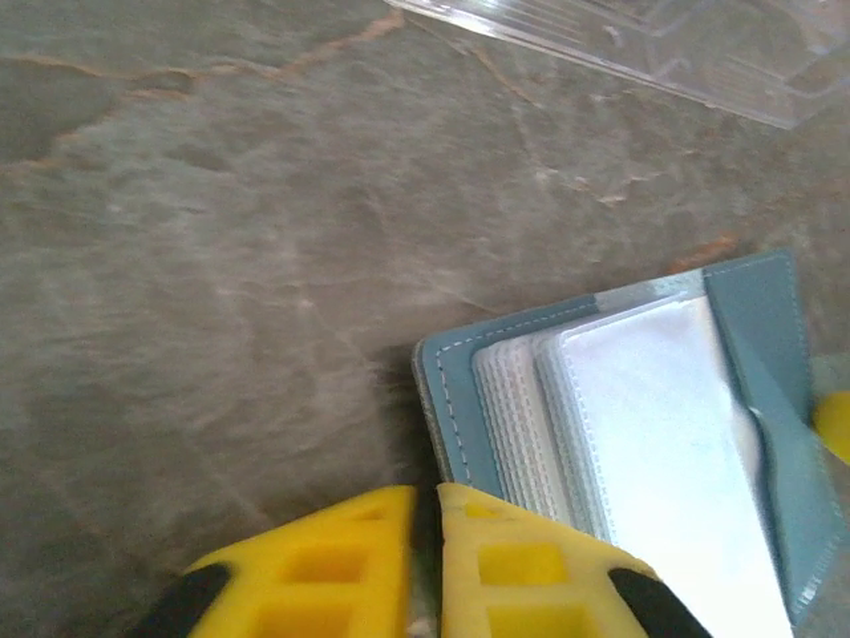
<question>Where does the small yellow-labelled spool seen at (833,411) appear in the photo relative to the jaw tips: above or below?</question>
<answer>above</answer>
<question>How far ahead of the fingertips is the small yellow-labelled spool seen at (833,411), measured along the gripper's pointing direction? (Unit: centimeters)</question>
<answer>7.5 cm</answer>
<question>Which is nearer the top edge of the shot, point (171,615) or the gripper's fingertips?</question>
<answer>the gripper's fingertips</answer>
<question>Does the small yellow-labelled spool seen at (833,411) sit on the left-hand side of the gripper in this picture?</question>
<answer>no</answer>
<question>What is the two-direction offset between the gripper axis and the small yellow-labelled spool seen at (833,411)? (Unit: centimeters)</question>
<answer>13.6 cm right, 3.0 cm down</answer>
